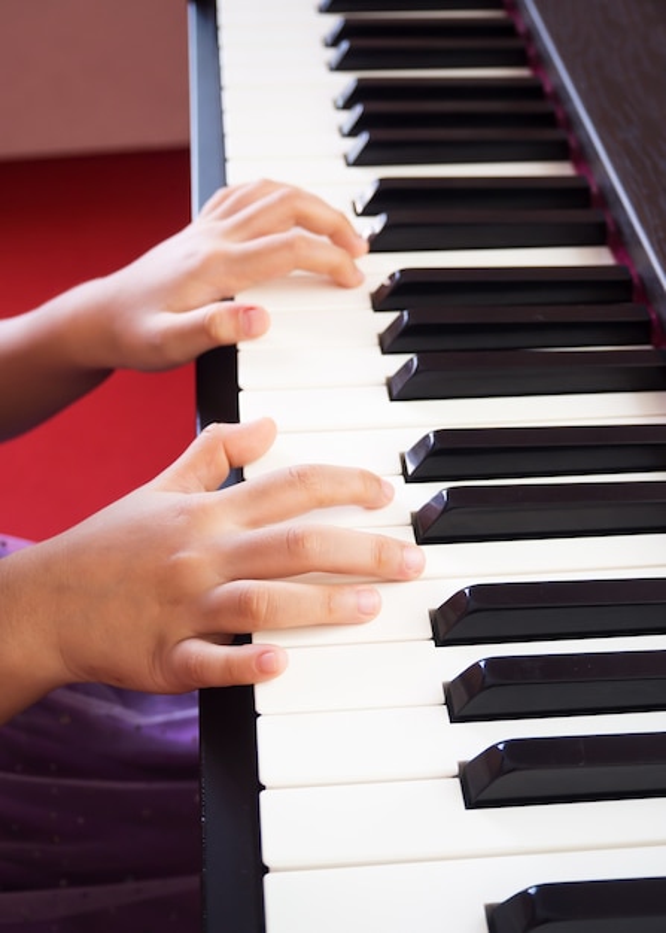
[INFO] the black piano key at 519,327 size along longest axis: 9.2 cm
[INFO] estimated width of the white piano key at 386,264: 2.6 cm
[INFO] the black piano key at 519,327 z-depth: 61.6 cm
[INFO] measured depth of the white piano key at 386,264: 65.4 cm
